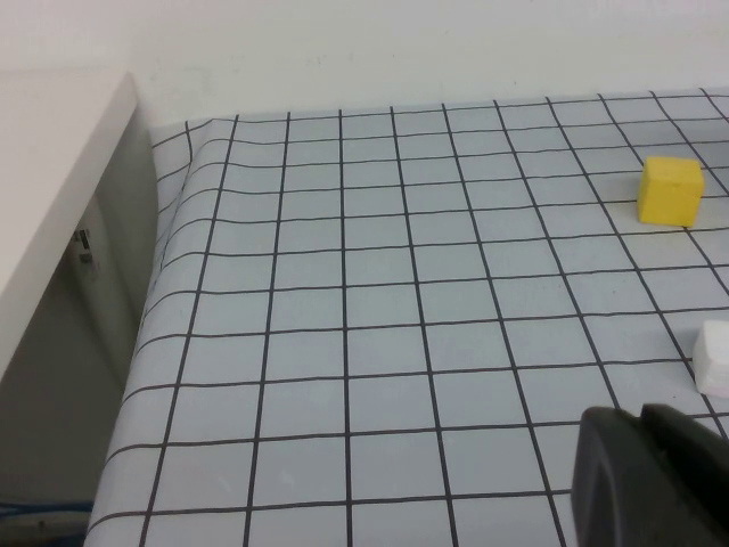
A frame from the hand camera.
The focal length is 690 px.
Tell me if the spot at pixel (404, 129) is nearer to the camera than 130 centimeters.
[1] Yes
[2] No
1
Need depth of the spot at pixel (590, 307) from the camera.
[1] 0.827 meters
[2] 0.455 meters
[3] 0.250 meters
2
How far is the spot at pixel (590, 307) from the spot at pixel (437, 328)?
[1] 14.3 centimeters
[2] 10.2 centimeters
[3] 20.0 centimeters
2
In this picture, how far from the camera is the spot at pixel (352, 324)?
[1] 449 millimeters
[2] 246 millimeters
1
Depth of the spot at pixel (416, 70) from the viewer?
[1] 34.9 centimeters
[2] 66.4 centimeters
2
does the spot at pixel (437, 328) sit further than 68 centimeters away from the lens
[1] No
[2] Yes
1
